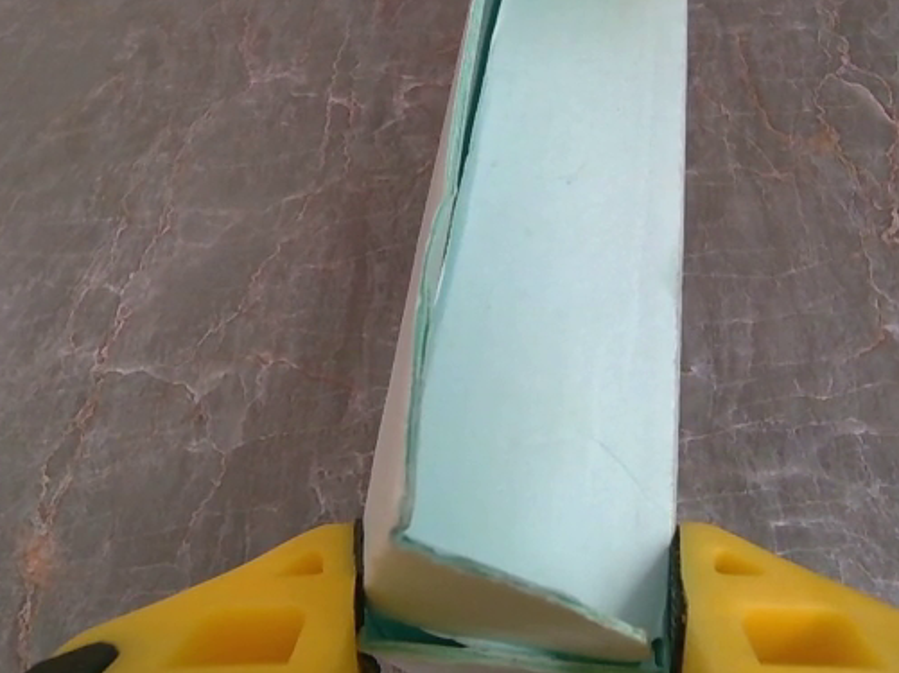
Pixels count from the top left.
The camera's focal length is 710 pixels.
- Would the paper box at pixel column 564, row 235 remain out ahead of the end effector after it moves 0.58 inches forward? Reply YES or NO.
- YES.
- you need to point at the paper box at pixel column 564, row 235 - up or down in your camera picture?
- Up.
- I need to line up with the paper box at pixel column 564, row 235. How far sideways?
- Right by 0.3 inches.
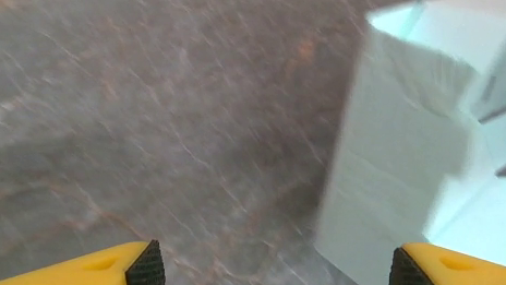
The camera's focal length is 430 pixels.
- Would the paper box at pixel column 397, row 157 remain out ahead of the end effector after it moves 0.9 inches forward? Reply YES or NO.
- YES.
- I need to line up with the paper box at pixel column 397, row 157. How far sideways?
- Right by 1.6 inches.
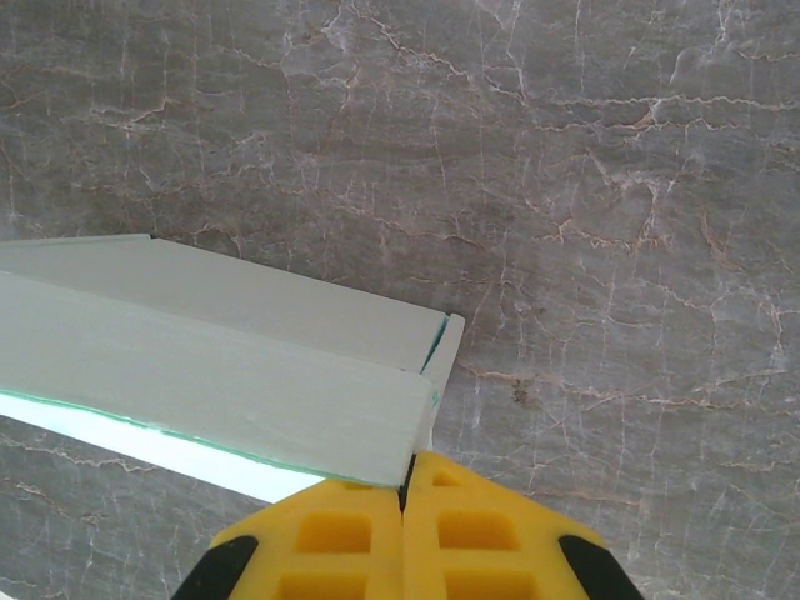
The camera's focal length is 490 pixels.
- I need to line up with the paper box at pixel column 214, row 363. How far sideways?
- Left by 1.7 inches.
